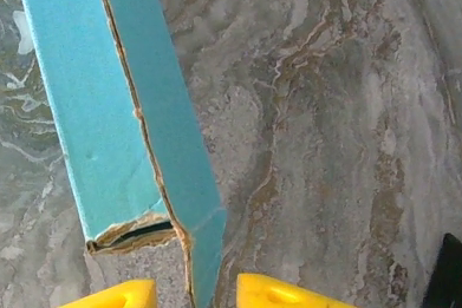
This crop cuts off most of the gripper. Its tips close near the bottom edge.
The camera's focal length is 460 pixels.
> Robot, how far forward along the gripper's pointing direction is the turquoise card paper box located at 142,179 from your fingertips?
16 millimeters
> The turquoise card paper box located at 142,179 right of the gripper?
No
